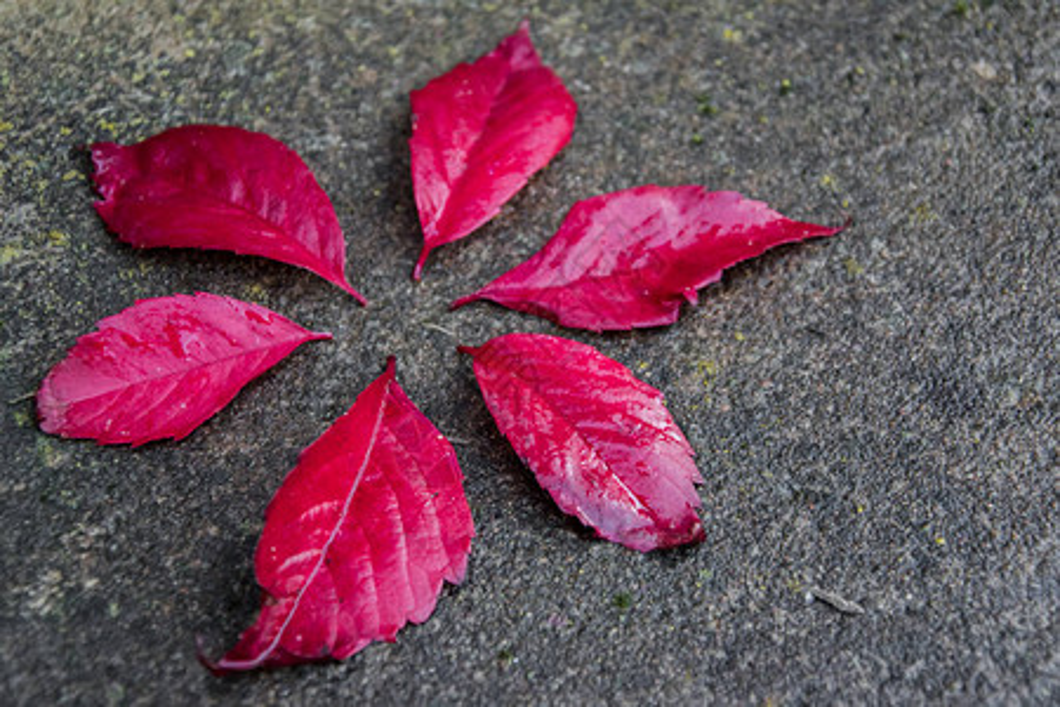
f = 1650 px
Going straight from the circular leaf arrangement at (385, 446) to the pink autumn leaf at (641, 258) covers 7.1 cm.
The camera is separated from the circular leaf arrangement at (385, 446) by 32.0 cm.
Lengthwise, the pink autumn leaf at (641, 258) comes in at around 8.4 cm.
Based on the photo, the length of the circular leaf arrangement at (385, 446) is estimated at 16.2 cm.
